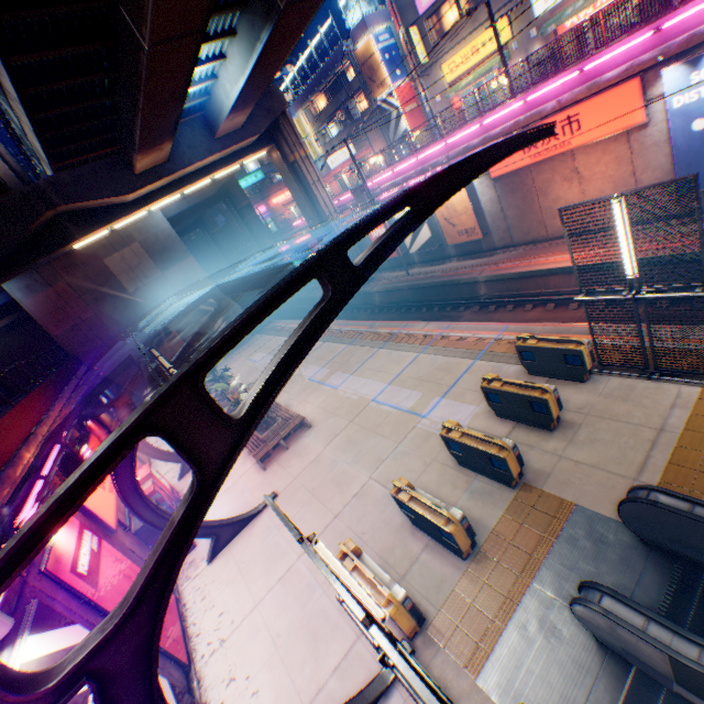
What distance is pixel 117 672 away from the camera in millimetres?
4102

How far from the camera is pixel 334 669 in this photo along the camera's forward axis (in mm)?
7230

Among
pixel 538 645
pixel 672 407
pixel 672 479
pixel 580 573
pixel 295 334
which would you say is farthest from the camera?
pixel 672 407

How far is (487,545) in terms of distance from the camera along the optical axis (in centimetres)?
773

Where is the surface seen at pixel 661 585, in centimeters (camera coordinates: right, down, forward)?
(512, 387, 582)

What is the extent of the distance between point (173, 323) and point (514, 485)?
10.3 metres

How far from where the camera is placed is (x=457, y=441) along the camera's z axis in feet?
29.7

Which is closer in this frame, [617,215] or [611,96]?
[617,215]

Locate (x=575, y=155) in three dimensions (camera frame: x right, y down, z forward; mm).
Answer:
(9867, -8655, 15516)

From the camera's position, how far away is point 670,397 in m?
8.43

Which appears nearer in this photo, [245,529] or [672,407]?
[672,407]

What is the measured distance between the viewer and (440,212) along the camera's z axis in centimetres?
2169

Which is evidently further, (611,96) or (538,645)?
(611,96)

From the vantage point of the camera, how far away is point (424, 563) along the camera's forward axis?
8094mm

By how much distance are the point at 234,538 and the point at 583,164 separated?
20.7m

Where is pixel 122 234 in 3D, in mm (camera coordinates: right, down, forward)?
(-18580, -9490, 28516)

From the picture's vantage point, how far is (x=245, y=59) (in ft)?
52.5

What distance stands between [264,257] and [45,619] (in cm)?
993

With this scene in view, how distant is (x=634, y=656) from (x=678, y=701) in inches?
23.7

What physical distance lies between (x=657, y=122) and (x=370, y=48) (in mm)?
29858

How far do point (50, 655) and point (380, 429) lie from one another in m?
9.59

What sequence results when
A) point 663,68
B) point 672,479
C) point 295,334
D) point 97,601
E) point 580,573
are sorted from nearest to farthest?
1. point 295,334
2. point 580,573
3. point 672,479
4. point 97,601
5. point 663,68

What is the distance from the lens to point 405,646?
6.83 metres
